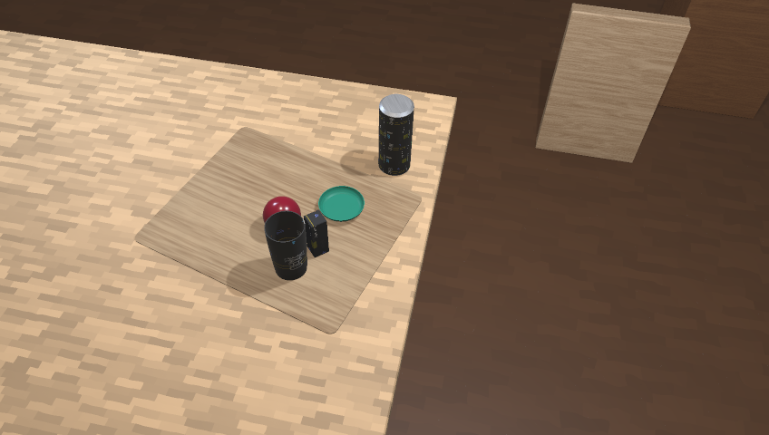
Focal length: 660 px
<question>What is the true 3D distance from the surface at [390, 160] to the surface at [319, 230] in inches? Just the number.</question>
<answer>7.6</answer>
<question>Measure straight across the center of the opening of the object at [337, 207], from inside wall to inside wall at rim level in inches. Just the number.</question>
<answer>2.7</answer>
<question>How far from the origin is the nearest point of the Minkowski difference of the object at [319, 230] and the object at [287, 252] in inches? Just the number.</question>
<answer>0.4</answer>
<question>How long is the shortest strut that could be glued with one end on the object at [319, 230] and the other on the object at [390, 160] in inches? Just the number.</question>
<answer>6.6</answer>
